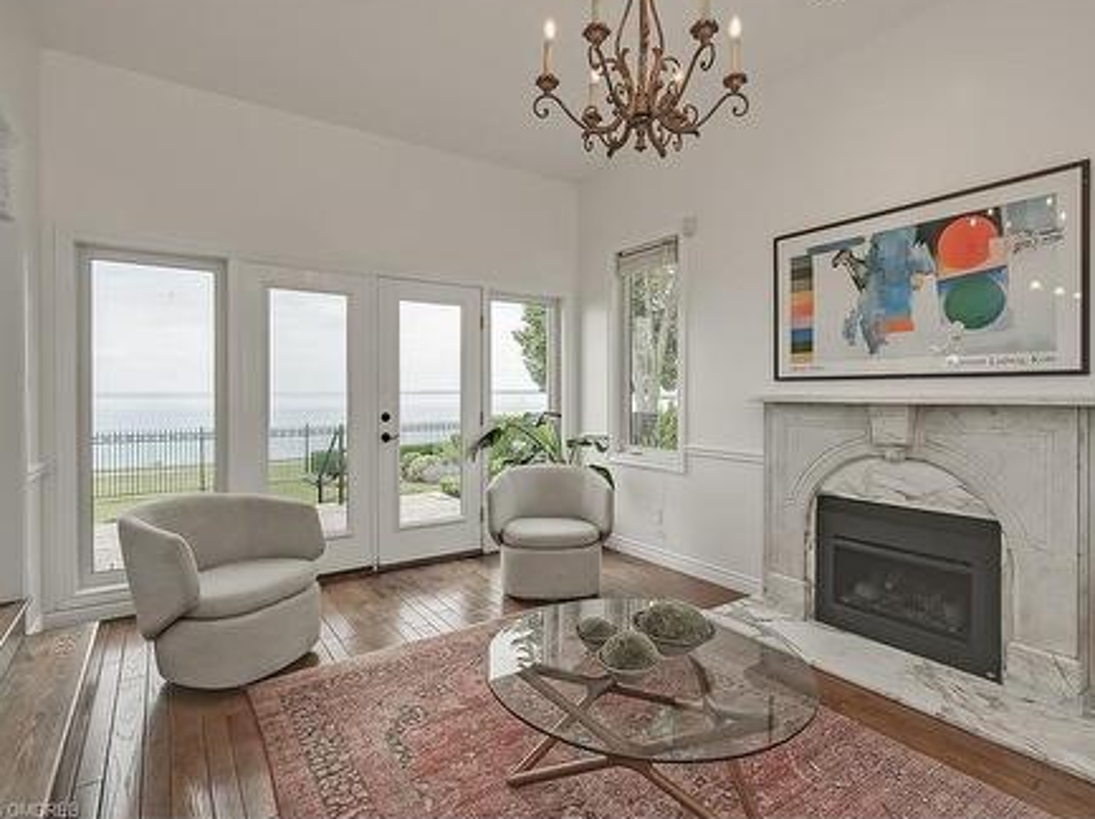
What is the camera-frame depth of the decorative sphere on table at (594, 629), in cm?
196.2
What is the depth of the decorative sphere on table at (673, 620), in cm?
193.0
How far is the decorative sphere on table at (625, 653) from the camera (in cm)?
174.5
